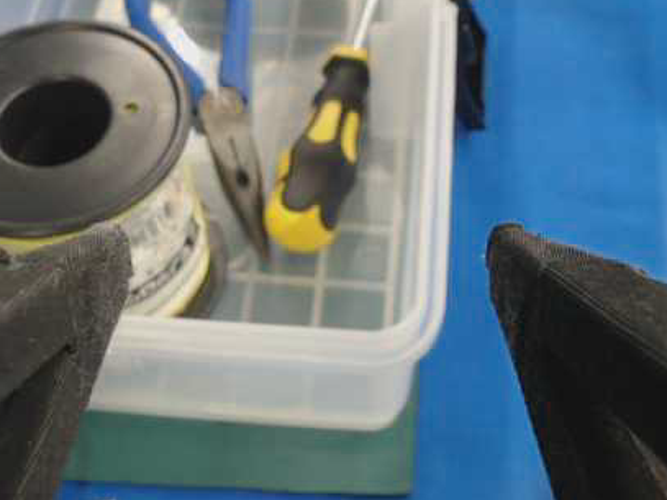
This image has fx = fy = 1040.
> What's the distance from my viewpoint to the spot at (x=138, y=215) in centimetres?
approx. 29.5 centimetres
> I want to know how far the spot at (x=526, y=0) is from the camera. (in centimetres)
approx. 45.5 centimetres
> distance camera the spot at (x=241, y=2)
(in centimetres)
approx. 43.8 centimetres
